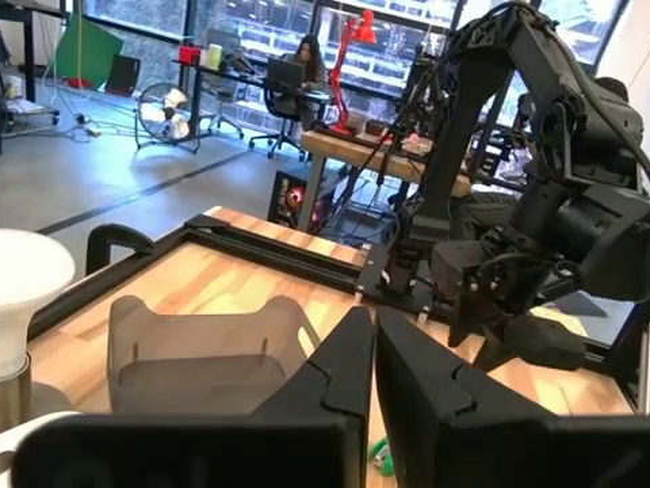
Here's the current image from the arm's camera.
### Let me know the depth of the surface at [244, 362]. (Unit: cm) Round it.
51 centimeters or so.

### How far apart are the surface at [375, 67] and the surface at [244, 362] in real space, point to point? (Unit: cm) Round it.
442 centimeters

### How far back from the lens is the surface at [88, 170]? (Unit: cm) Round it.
It's roughly 334 centimeters from the lens.

